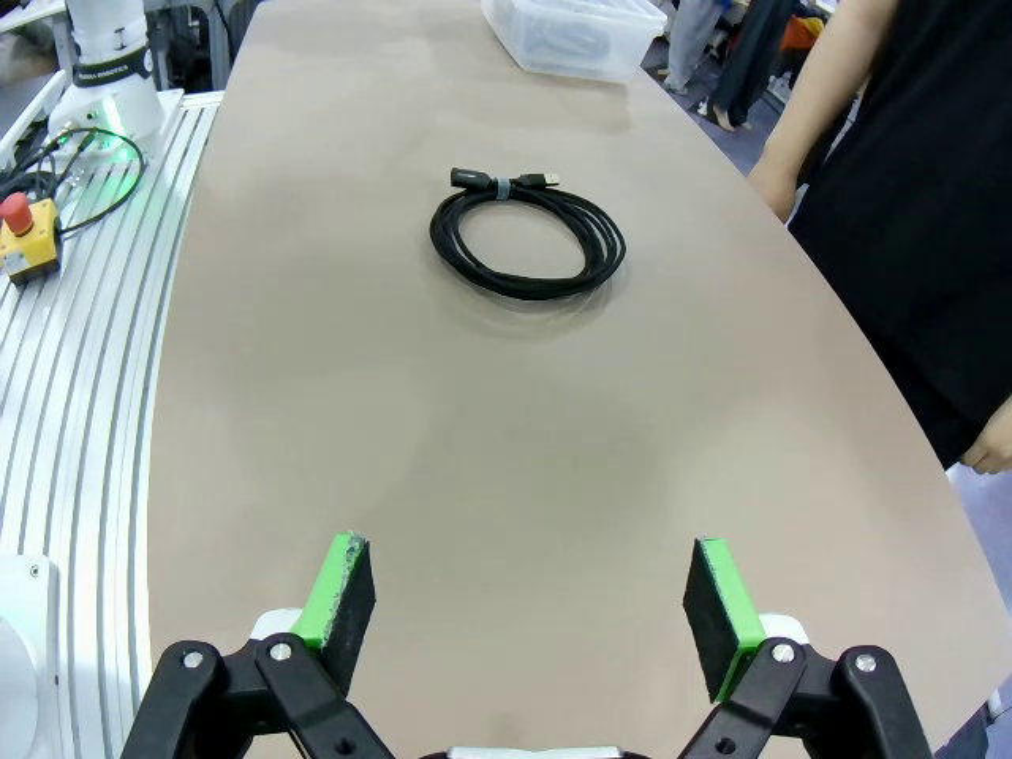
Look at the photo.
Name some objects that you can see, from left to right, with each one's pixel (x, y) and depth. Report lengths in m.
clear plastic container: [603, 40]; 0.636 m
coiled black cable: [603, 244]; 0.466 m

